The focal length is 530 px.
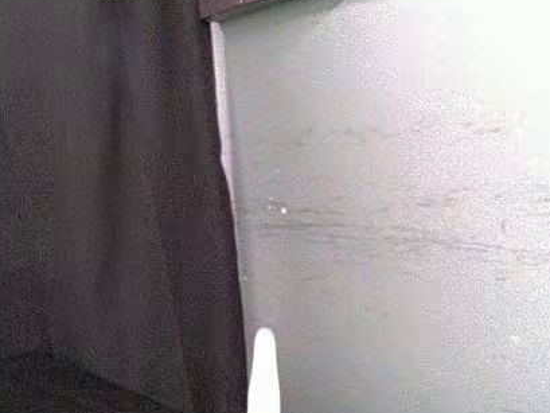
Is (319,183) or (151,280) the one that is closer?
(319,183)

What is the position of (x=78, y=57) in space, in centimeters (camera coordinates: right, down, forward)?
(-28.0, -21.3, 74.5)

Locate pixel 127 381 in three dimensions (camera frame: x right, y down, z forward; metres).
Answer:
(-0.237, 0.281, 0.815)

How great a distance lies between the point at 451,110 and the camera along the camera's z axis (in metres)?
0.642

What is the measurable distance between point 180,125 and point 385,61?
31.3 centimetres

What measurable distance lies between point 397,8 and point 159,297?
1.745 ft

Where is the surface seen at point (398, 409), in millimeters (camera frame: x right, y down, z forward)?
(168, 277, 721)

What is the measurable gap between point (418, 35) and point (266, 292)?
0.428 meters

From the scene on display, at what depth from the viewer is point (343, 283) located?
29.63 inches

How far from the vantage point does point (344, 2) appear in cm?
70.8

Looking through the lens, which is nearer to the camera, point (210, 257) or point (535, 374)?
point (535, 374)

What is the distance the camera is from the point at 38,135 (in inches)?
28.51

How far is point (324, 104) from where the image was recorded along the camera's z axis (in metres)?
0.741

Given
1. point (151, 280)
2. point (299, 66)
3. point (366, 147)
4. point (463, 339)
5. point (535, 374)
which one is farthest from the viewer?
point (151, 280)

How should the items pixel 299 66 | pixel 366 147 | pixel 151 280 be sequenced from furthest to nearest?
pixel 151 280 → pixel 299 66 → pixel 366 147

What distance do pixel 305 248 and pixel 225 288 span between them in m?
0.146

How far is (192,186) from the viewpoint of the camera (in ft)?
2.695

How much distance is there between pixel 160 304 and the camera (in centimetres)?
83.0

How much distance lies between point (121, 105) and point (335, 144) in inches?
12.59

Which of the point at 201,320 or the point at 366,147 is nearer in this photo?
the point at 366,147

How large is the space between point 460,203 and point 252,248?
33.4 cm

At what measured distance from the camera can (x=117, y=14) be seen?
771 millimetres

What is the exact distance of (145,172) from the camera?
2.637 feet
